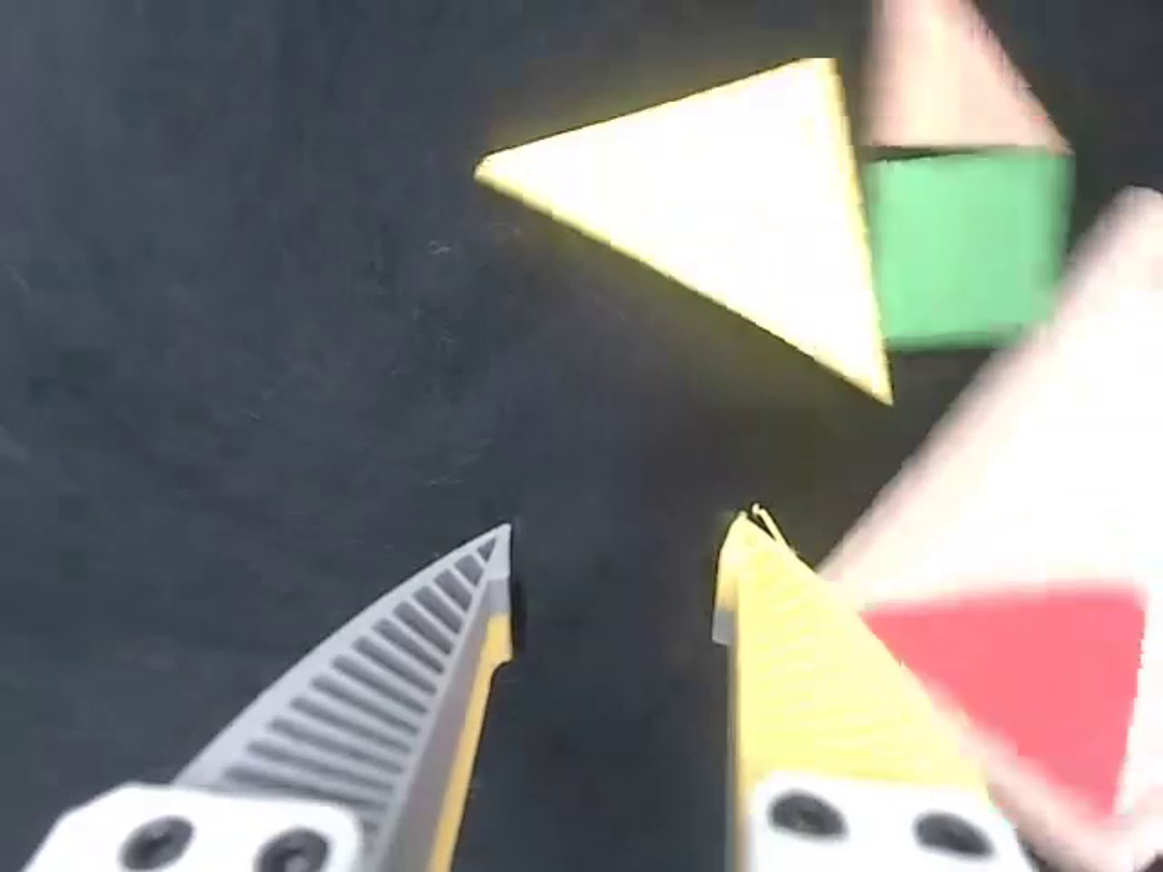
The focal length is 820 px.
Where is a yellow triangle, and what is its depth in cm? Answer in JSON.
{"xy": [724, 186], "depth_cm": 18.6}
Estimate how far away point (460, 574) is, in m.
0.115
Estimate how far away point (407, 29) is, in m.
0.179
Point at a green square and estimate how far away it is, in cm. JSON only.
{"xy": [967, 226], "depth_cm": 18.5}
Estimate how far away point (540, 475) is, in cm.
20.0
